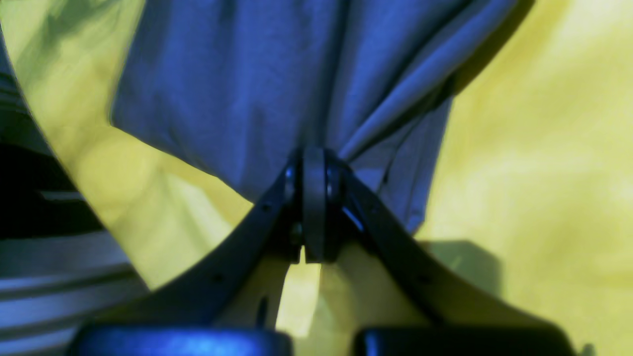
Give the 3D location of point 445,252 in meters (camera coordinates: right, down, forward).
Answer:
(0.064, 0.037, 0.136)

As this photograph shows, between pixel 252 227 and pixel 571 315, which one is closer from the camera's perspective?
pixel 252 227

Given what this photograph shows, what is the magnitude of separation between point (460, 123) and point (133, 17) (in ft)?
0.852

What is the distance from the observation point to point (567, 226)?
12.0cm

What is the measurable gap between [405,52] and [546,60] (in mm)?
67

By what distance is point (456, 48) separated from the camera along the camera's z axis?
0.126 metres

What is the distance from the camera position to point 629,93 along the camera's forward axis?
0.379 feet

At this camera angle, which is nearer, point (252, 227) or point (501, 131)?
point (252, 227)

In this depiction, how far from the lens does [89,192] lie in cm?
22.2

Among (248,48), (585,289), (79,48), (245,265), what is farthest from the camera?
(79,48)

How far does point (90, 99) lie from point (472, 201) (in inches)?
11.85

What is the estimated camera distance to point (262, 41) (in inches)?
6.35

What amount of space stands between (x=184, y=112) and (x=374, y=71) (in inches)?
4.74

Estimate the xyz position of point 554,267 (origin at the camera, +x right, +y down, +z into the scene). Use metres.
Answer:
(0.107, 0.040, 0.121)

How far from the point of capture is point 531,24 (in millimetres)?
130

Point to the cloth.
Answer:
(277, 83)

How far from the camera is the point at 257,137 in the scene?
16.1 centimetres

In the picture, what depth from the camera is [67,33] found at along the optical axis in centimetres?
24.9
